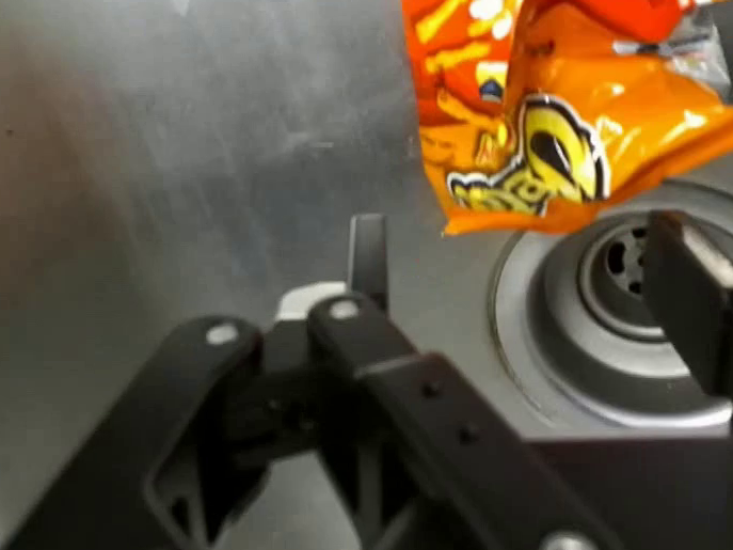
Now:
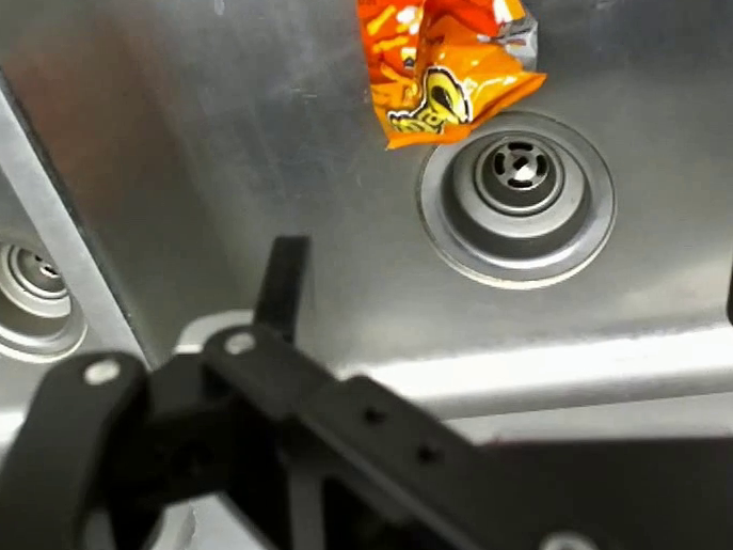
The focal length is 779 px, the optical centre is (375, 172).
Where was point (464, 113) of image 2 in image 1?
[594, 182]
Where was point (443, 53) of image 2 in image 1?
[554, 73]
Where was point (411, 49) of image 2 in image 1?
[495, 65]
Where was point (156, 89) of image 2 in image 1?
[81, 127]
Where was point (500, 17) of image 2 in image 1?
out of view
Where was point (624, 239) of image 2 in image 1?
out of view
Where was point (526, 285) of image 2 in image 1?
hidden
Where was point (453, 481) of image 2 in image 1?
on the gripper
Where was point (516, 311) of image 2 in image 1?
hidden
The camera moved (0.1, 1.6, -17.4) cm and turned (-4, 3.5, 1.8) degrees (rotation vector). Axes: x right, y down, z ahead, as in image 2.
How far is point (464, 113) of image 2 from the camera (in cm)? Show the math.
Match in image 1: (594, 182)
Lens distortion: small
Without the rotation = (594, 182) rotated by (4, -3.5, -1.8) degrees = (543, 122)
Shift in x = 543 - 464 = 79 px
Pixels from centre = 543 - 375 = 168 px
Depth = (focal length * move right - pixels from centre * move ahead) / shift = (779 * 0.1 - 168 * (-17.4)) / 79 = (77.9 - (-2923.2)) / 79 = 3001.1 / 79 = 38.0 cm
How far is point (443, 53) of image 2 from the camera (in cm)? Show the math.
Match in image 1: (554, 73)
Lens distortion: small
Without the rotation = (554, 73) rotated by (4, -3.5, -1.8) degrees = (502, 14)
Shift in x = 502 - 443 = 59 px
Pixels from centre = 502 - 375 = 127 px
Depth = (focal length * move right - pixels from centre * move ahead) / shift = (779 * 0.1 - 127 * (-17.4)) / 59 = (77.9 - (-2209.8)) / 59 = 2287.7 / 59 = 38.8 cm
